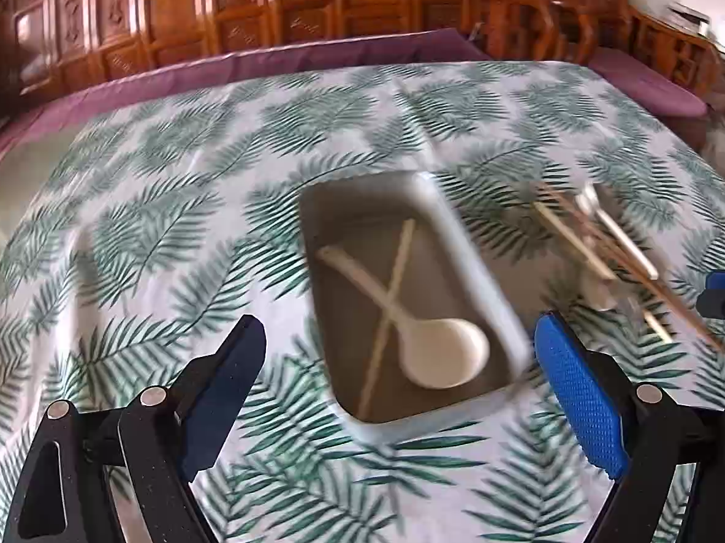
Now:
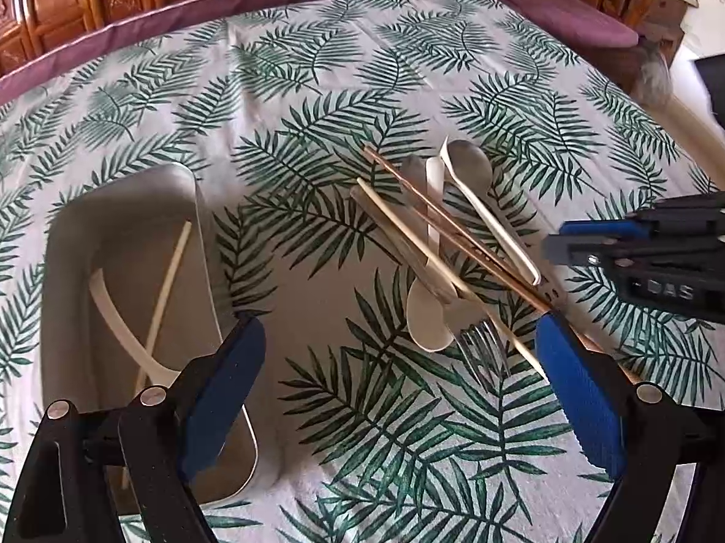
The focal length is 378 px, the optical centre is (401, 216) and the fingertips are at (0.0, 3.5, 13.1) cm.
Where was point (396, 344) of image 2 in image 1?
[574, 310]
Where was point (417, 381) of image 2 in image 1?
[589, 334]
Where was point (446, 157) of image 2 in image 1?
[592, 194]
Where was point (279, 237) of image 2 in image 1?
[484, 237]
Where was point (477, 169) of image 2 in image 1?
[610, 205]
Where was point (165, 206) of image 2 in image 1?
[402, 204]
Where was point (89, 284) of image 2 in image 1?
[321, 255]
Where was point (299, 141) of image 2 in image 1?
[480, 173]
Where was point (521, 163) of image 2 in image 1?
[633, 203]
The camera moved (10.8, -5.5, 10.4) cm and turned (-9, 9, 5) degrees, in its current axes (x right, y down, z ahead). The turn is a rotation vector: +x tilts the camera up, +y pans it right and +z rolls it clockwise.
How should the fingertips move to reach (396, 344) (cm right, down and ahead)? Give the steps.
Same point in image 1: (574, 310)
Lens distortion: too large to triangulate
Depth by eye ≈ 21.7 cm
Right of the camera ≈ -0.3 cm
Down from the camera ≈ 7.7 cm
Offset = (right, down, depth) − fingertips = (-0.3, 7.7, 21.7) − (0.0, 3.5, 13.1) = (-0.3, 4.2, 8.6) cm
Between the fingers? no
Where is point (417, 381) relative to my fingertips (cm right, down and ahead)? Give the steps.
Same point in image 1: (589, 334)
Lens distortion: significant, but it mostly cancels in the depth
With the camera's turn undone = (589, 334) rotated by (9, -9, -5) degrees = (521, 254)
Shift in y = 254 − 381 = -127 px
Pixels from centre = 254 − 216 = 38 px
Depth = (focal length × move down − pixels from centre × move ahead) ÷ shift = (378 × (-5.5) − 38 × 10.4) ÷ (-127) = (-2079 − 395.2) ÷ (-127) = -2474.2 ÷ (-127) = 19.5 cm
Right of the camera ≈ 0.9 cm
Down from the camera ≈ 9.1 cm
Offset = (right, down, depth) − fingertips = (0.9, 9.1, 19.5) − (0.0, 3.5, 13.1) = (0.9, 5.6, 6.4) cm
Between the fingers? no
